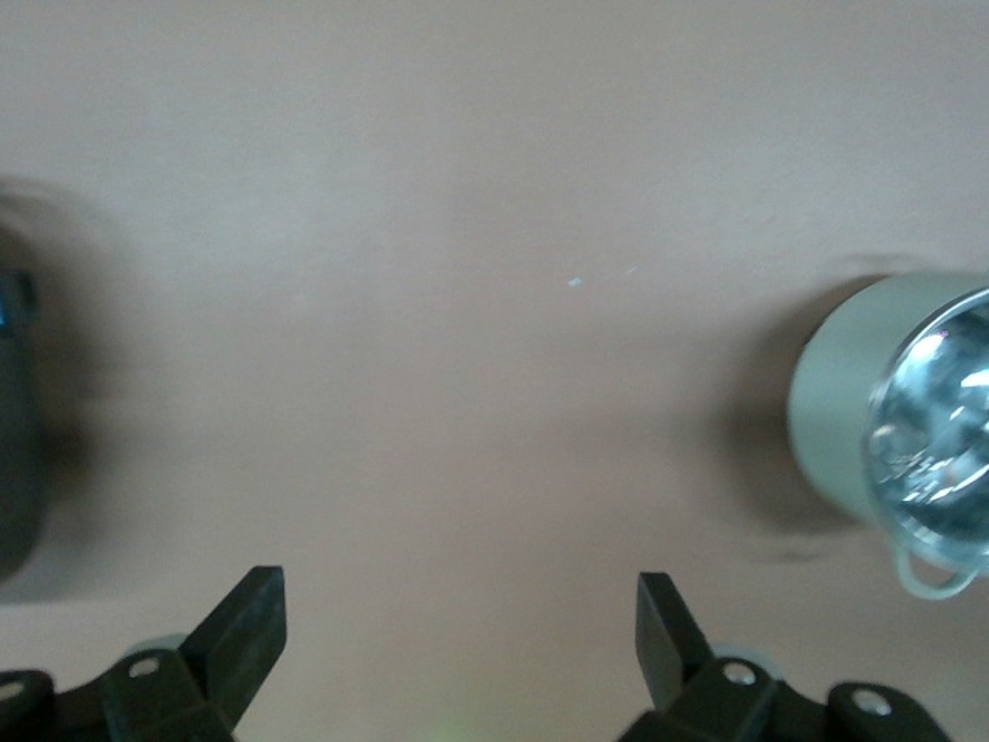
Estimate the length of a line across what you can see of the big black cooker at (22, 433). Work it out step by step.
True size ≈ 26.1 cm
Endpoints: (22, 271), (22, 563)
Size in the image = 563 - 271 = 292 px
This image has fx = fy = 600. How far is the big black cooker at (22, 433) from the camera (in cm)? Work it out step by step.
Depth = focal length · true size / size in the image = 600 · 26.1 / 292 = 53.6 cm
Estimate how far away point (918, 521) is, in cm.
50.1
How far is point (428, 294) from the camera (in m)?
0.565
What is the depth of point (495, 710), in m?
0.650
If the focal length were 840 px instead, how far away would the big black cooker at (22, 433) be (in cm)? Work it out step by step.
Depth = focal length · true size / size in the image = 840 · 26.1 / 292 = 75.1 cm
